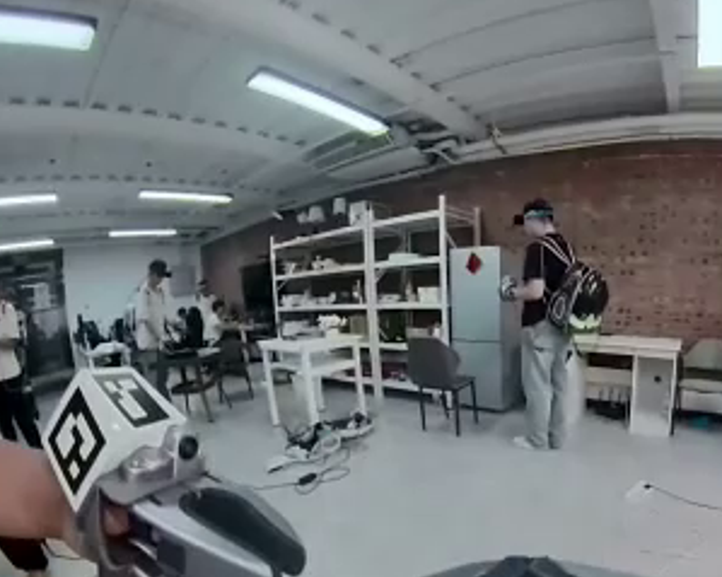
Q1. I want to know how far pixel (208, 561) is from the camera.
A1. I'd estimate 19 cm.

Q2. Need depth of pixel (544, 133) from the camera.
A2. That's 297 cm.

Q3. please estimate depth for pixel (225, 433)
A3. About 359 cm from the camera.

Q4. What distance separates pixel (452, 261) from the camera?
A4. 345 cm or so.

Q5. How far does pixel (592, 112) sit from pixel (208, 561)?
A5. It's about 412 cm.

